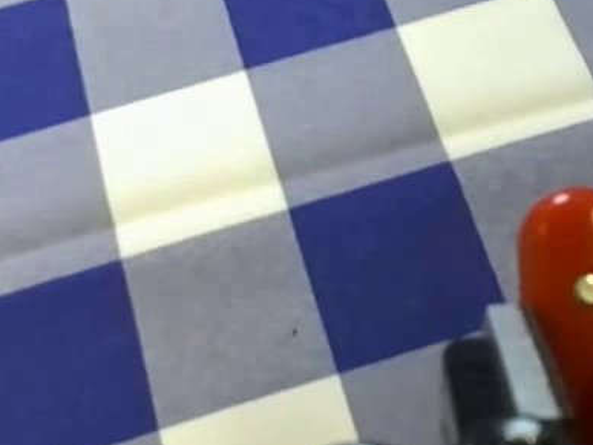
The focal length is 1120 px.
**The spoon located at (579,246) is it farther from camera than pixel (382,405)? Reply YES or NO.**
NO

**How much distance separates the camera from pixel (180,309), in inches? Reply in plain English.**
The range from the camera to pixel (180,309) is 10.2 in.

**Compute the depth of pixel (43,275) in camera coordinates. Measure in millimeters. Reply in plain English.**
Pixel (43,275) has a depth from the camera of 270 mm.

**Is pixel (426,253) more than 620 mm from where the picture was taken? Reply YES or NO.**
NO

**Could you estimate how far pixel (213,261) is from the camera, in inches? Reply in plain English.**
Pixel (213,261) has a depth from the camera of 10.4 in.

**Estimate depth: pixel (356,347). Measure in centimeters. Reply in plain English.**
Measured from the camera, pixel (356,347) is 24.9 cm away.

